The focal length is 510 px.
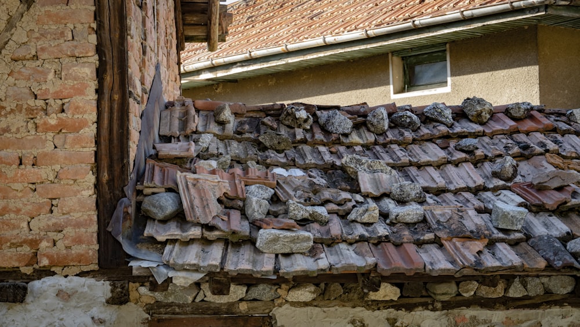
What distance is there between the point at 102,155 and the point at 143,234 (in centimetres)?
56

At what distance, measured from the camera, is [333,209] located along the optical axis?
342cm

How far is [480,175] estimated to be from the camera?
12.9 ft

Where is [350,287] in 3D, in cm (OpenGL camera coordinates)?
(40, -81, -330)

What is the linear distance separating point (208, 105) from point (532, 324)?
290 cm

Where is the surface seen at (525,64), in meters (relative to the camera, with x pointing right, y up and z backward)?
(3.18, 1.33, -6.84)

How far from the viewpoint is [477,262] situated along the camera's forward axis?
302cm

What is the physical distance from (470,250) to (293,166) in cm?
143

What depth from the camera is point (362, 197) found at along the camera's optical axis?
3607 mm

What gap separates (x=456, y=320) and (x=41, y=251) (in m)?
2.71

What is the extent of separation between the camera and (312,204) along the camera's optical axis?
3455 mm

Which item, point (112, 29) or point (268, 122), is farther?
point (268, 122)

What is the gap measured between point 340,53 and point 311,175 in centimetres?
425

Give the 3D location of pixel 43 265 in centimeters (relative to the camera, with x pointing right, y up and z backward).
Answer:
(-152, -62, -311)

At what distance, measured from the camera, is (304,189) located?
3.56m

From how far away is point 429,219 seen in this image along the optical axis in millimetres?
3377

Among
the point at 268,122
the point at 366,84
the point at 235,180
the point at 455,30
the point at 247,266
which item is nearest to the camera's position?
the point at 247,266

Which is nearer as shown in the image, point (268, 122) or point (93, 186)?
point (93, 186)

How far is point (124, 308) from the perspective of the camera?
316 cm

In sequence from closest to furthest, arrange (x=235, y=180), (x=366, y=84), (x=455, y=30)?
(x=235, y=180), (x=455, y=30), (x=366, y=84)

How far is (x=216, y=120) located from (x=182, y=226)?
120 cm

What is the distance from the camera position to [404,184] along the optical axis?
360 centimetres
